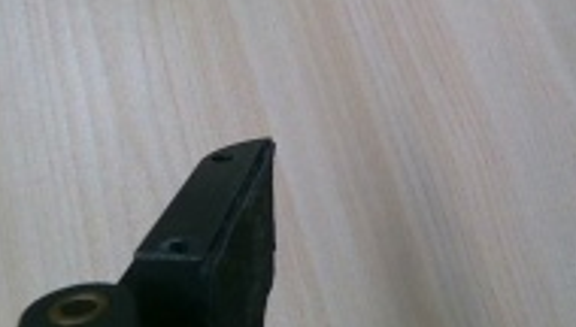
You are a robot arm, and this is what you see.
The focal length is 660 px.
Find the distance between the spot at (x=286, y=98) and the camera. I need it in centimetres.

The spot at (x=286, y=98) lies at roughly 18.3 cm from the camera.

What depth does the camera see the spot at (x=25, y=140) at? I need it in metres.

The spot at (x=25, y=140) appears at a camera distance of 0.192 m.

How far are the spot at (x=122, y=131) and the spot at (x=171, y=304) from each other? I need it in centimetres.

The estimated distance from the spot at (x=171, y=304) to the spot at (x=122, y=131) is 12.0 cm.

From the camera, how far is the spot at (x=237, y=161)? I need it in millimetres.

Looking through the camera, the spot at (x=237, y=161) is about 98 mm away.

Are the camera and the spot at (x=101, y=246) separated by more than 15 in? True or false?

false

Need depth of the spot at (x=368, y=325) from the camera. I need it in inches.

Along the camera's viewing axis, the spot at (x=368, y=325) is 6.6 in out.

